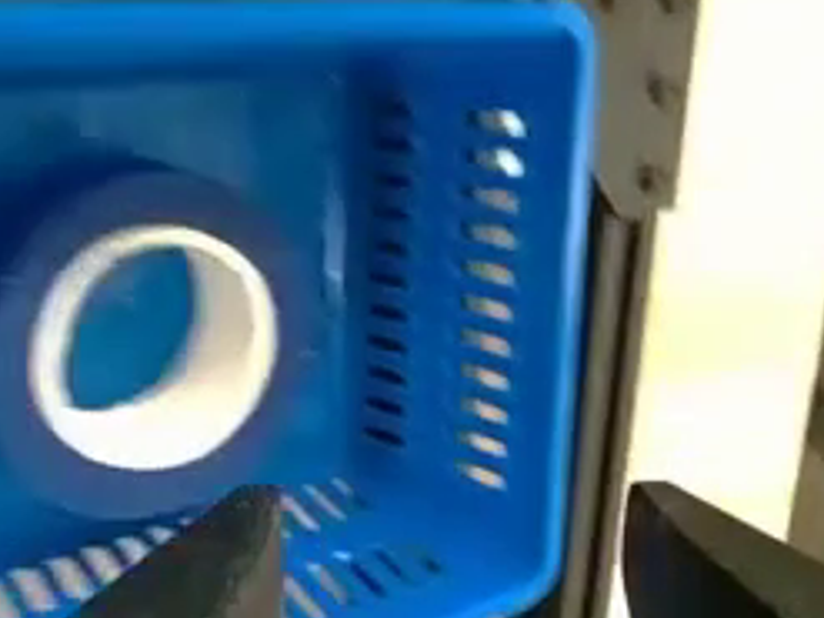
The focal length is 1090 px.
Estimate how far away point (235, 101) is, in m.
0.207
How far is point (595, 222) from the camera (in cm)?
24.2
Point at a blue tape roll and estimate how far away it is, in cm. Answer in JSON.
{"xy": [128, 459], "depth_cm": 18.9}
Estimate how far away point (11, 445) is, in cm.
17.3
